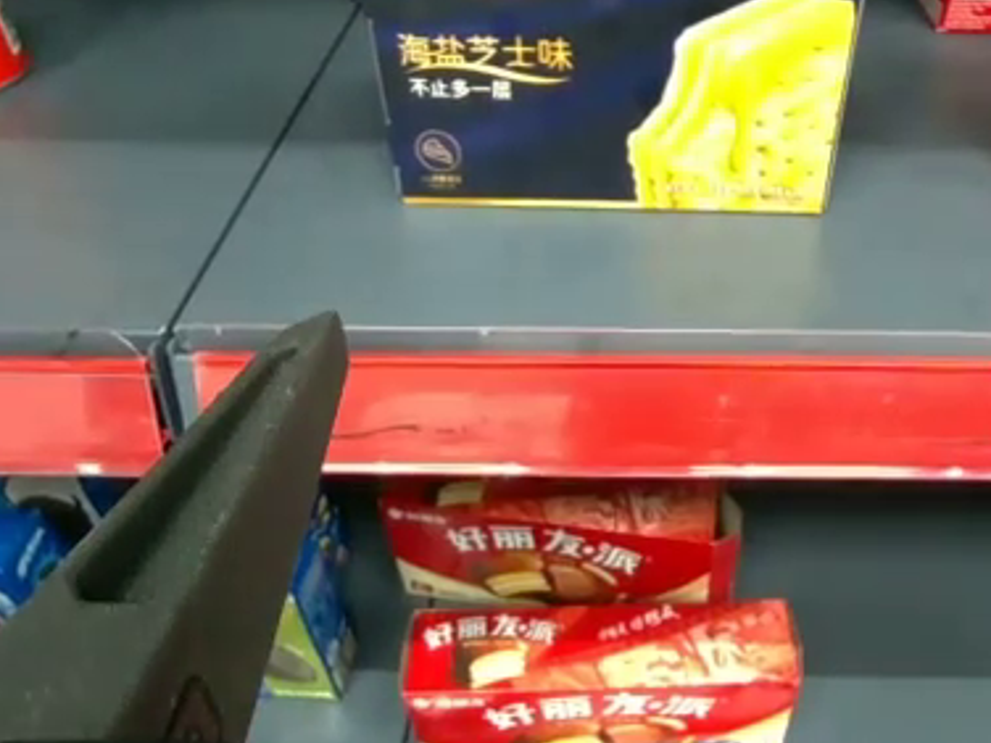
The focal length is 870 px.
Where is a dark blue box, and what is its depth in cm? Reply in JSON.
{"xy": [612, 51], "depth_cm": 29.3}
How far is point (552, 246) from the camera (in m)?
0.319
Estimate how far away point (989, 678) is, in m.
0.600
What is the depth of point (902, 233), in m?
0.323
